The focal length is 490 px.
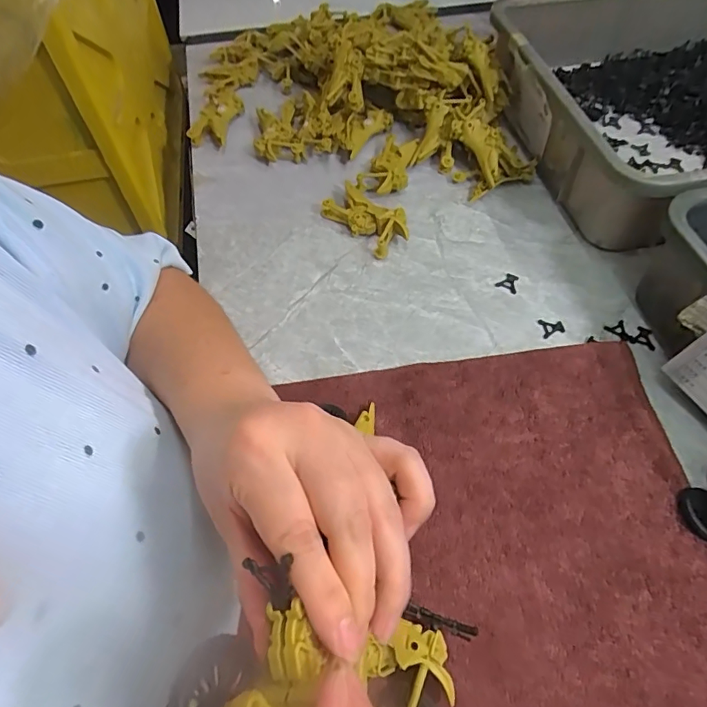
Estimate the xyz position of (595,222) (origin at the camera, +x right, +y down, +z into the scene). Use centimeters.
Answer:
(24.1, -13.0, 48.7)

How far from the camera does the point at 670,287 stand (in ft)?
1.381

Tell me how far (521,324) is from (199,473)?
0.350 meters

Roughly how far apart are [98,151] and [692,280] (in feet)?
1.806

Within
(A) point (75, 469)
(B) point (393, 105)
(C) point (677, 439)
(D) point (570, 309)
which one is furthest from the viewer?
(B) point (393, 105)

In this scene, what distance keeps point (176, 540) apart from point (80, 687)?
69mm

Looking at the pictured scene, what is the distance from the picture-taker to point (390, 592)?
18.6 centimetres

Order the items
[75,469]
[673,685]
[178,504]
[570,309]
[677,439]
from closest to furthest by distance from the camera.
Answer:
[75,469], [178,504], [673,685], [677,439], [570,309]

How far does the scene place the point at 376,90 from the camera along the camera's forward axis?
0.630 metres

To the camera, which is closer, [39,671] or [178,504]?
[39,671]

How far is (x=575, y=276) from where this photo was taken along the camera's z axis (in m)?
0.485

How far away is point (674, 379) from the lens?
401 millimetres

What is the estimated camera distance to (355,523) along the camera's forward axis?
0.177 meters

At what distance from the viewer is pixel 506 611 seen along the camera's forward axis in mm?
323

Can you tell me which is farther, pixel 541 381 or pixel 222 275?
pixel 222 275

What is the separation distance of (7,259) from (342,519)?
198 millimetres

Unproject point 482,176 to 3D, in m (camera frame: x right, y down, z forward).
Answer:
(0.149, -0.204, 0.563)

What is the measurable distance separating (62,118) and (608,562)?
58.7cm

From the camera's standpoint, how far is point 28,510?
193 millimetres

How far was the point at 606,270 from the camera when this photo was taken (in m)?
0.497

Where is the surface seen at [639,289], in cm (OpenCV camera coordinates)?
(27.5, -6.1, 46.9)

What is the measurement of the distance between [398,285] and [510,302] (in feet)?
0.362

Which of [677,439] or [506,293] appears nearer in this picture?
[677,439]
